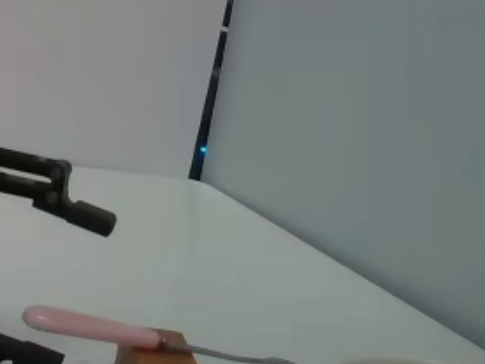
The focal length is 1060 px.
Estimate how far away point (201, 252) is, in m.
0.752
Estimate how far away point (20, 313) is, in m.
0.551
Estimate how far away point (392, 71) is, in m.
0.776
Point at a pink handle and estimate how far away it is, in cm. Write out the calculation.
Pixel: (51, 320)
Endpoints: (23, 315), (159, 338)
Span in pixels = sqrt((159 - 23)**2 + (338 - 315)**2) = 138 px
Physical span ~ 6.0 cm
Distance from the camera = focal length * physical span / span in pixels = 1060 * 6.0 / 138 = 46.1 cm
